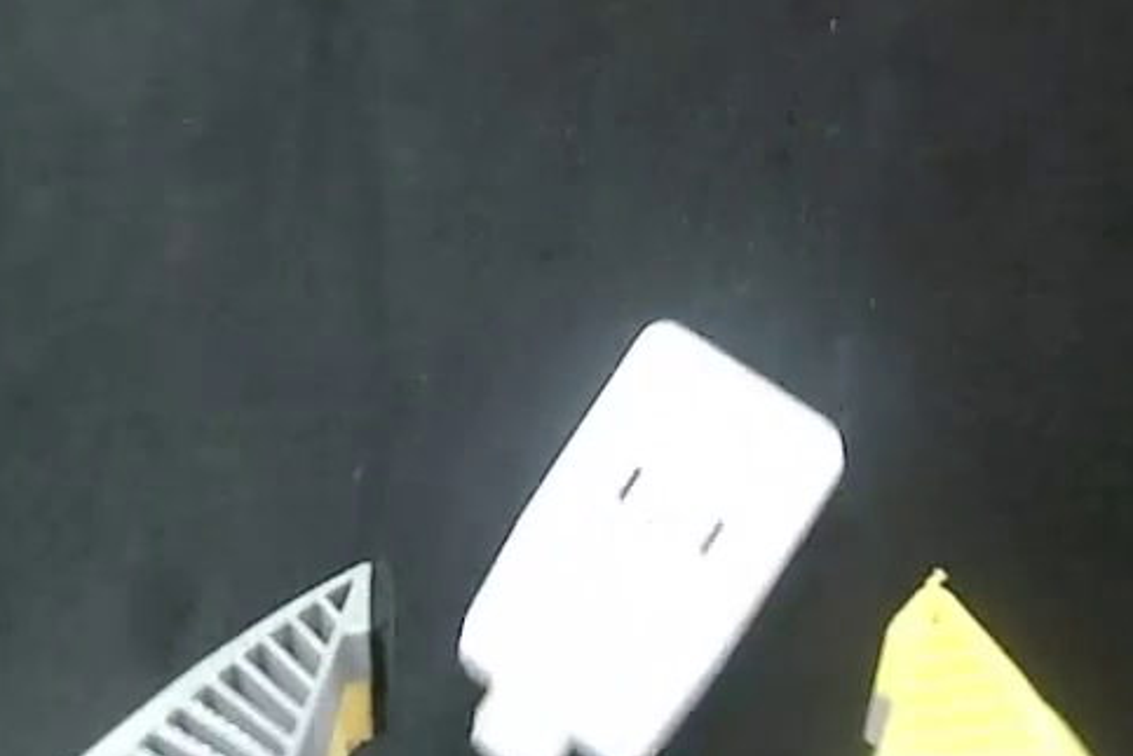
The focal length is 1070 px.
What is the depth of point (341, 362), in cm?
16.0
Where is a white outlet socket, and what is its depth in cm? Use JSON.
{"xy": [653, 545], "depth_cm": 13.6}
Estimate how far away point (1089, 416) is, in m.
0.154
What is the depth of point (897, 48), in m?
0.162
